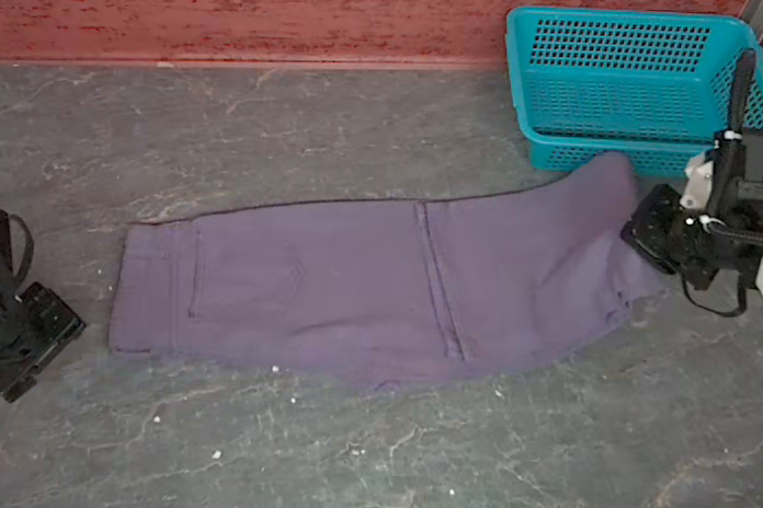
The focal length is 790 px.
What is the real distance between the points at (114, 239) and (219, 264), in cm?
14.4
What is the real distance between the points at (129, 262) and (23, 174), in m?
0.24
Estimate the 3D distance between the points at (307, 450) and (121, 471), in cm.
20.2
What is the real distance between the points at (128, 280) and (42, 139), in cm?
29.8
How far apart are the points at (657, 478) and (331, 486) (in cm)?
35.0
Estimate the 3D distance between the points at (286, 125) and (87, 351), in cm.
42.2
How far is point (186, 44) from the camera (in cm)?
124.6
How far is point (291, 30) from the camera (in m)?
1.22
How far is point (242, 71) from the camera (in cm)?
124.1
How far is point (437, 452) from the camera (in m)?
0.87
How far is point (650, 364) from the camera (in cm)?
93.5
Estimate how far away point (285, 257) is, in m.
1.01
